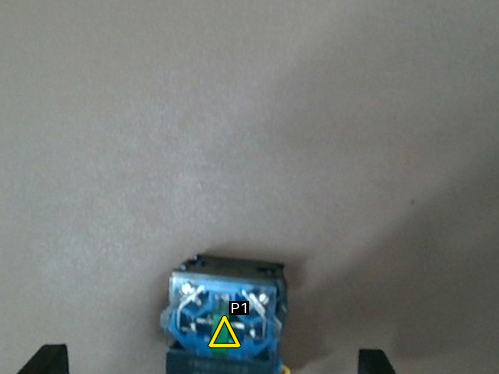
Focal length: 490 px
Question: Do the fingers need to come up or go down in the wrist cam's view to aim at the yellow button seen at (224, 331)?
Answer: up

